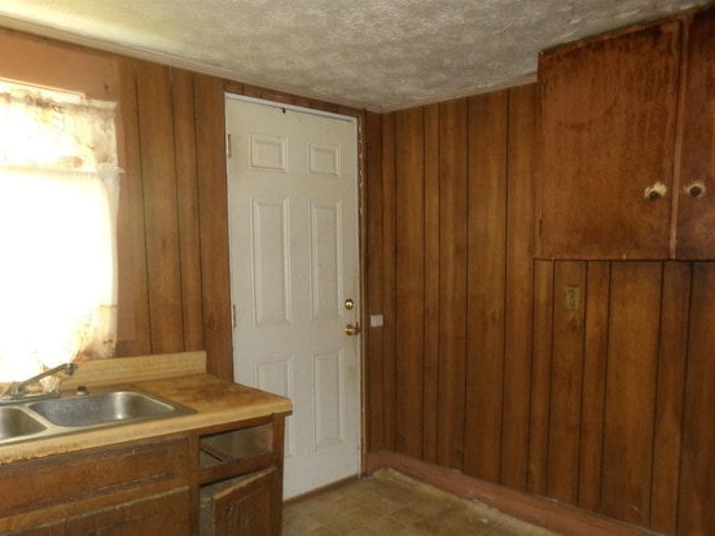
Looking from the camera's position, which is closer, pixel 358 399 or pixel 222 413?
pixel 222 413

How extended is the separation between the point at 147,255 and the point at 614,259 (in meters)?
1.88

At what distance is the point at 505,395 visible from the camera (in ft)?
8.74

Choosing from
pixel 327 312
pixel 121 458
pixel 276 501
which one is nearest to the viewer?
pixel 121 458

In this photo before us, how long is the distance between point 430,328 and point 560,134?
136 centimetres

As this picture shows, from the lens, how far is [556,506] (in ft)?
8.20

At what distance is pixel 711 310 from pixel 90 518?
2.31m

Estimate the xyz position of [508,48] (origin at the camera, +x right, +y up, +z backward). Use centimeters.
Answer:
(62, 90, -210)

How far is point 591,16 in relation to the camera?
179 cm

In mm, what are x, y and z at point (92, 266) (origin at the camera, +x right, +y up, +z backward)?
(-1050, 8, -2038)

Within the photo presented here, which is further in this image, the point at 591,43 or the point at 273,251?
the point at 273,251

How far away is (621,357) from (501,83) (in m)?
1.43

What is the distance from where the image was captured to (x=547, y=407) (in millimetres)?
2519

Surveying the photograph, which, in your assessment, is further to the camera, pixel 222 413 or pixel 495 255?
pixel 495 255

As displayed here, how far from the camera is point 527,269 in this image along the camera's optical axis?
256 centimetres

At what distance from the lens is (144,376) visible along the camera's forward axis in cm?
216

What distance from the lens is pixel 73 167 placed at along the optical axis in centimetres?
198

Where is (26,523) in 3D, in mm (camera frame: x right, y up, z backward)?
(-903, -698, -1404)

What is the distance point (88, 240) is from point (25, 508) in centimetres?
100

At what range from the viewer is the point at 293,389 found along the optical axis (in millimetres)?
2788

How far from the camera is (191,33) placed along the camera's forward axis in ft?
6.35

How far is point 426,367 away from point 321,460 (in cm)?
80

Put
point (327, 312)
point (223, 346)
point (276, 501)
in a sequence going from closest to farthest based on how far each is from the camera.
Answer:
point (276, 501)
point (223, 346)
point (327, 312)
